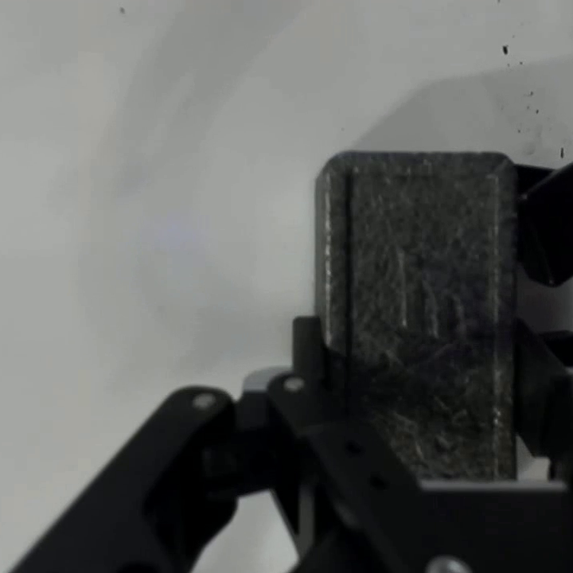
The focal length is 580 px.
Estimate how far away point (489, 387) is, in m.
0.15
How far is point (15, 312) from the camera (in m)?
0.14
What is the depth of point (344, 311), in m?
0.15
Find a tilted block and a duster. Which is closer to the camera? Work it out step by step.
Tilted block: at (564, 226), depth: about 18.9 cm
Duster: at (422, 262), depth: about 15.2 cm
Compare the depths: 15.2 < 18.9
Closer to the camera: duster
